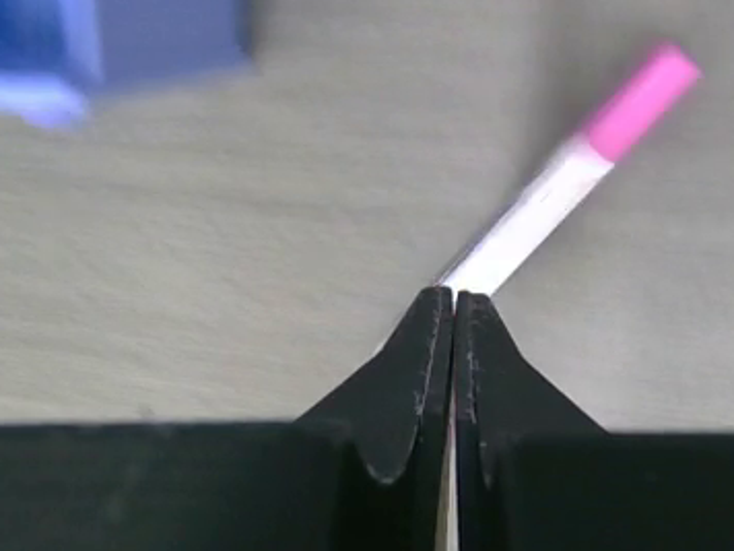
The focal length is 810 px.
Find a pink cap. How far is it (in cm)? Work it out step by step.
Pixel: (669, 75)
Endpoints: (594, 149), (684, 56)
Apparent span = √((684 - 594)² + (149 - 56)²) = 129 px
True span ≈ 3.1 cm
Depth = focal length × true span / apparent span = 810 × 3.1 / 129 = 19.5 cm
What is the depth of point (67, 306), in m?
0.261
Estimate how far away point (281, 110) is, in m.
0.227
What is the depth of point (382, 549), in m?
0.048
